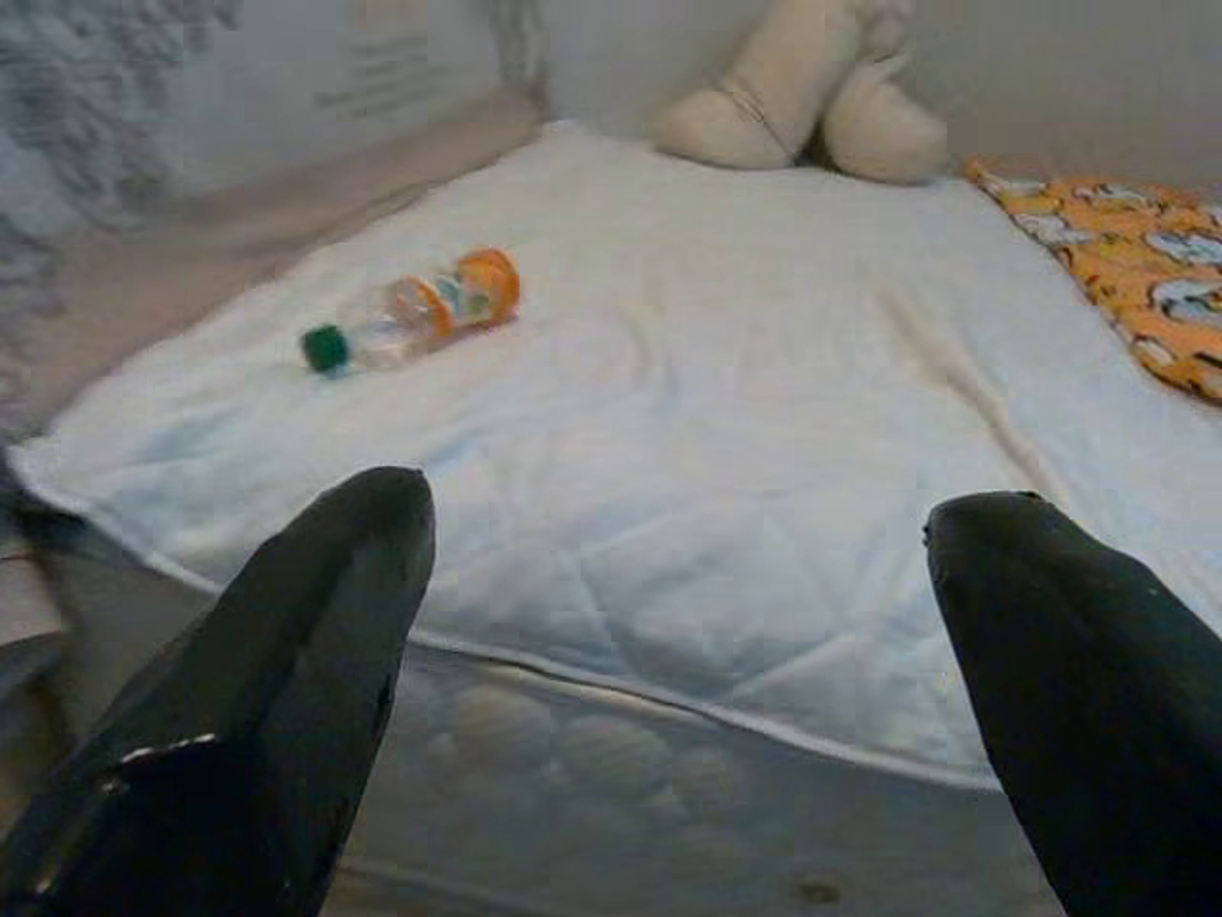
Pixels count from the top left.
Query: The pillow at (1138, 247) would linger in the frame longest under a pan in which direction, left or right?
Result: Right.
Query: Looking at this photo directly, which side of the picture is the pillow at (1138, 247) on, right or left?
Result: Right.
